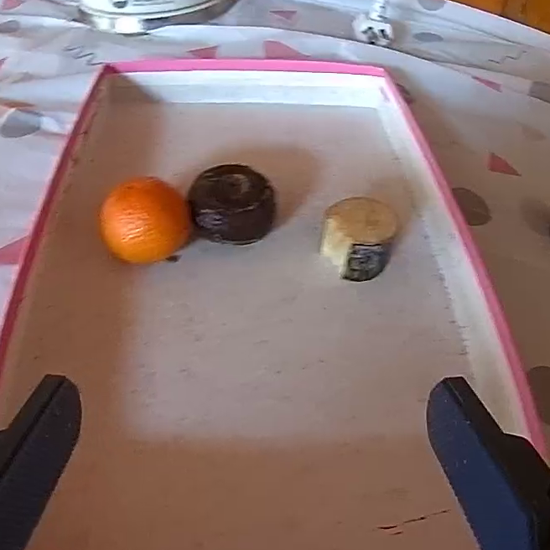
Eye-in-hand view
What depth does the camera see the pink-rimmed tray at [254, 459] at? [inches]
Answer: 6.7
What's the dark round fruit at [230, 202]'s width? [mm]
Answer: 39
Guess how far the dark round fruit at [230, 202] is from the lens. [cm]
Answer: 22.9
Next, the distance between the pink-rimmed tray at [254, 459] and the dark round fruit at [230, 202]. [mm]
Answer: 111
